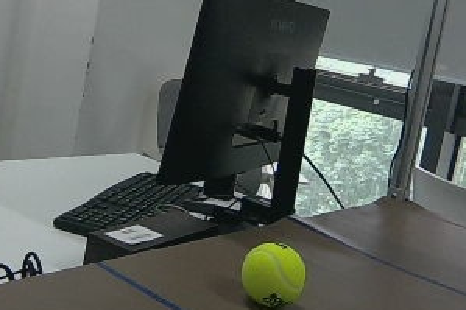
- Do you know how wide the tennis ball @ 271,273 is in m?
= 0.066
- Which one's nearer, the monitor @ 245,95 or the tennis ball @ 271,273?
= tennis ball
